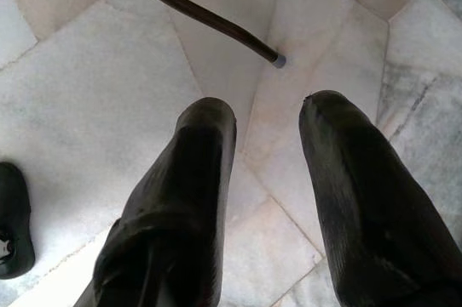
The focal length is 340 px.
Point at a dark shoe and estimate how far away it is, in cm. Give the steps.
Position in the image: (6, 217)
Opposite edges: (9, 162), (9, 278)
Size in pixels = 278 - 162 = 116 px
Actual size ~ 19.3 cm
Distance from the camera = focal length * actual size / size in pixels = 340 * 19.3 / 116 = 56.6 cm
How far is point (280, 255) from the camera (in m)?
0.656
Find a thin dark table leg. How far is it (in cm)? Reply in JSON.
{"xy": [197, 8], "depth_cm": 46.9}
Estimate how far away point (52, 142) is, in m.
0.600
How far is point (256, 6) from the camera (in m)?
0.645
